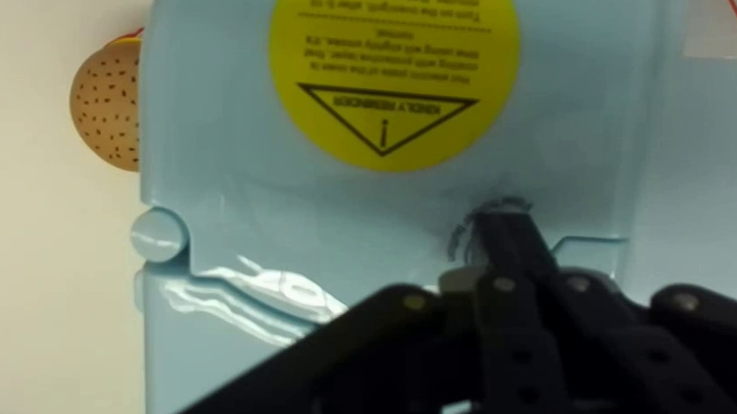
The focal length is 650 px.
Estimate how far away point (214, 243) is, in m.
0.180
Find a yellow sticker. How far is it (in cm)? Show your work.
Location: (394, 44)
Endpoints: (268, 44), (519, 44)
Size in the image = 519 - 268 = 251 px
Actual size: about 6.5 cm
Distance from the camera = focal length * actual size / size in the image = 650 * 6.5 / 251 = 16.8 cm
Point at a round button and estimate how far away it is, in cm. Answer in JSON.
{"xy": [460, 237], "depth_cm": 17.7}
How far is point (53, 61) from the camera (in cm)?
37.7
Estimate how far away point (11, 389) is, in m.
0.427
